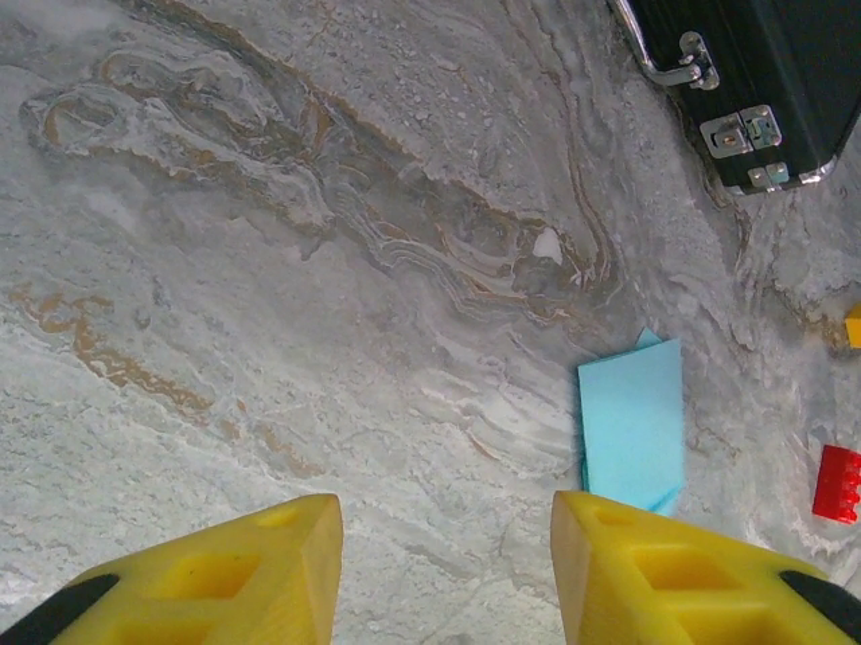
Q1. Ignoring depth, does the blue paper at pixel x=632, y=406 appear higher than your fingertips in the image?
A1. yes

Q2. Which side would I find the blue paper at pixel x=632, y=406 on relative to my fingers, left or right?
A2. right

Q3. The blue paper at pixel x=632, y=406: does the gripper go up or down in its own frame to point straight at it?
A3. down

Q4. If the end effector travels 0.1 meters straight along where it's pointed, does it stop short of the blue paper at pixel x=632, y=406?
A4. yes

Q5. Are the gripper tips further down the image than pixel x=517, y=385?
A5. yes

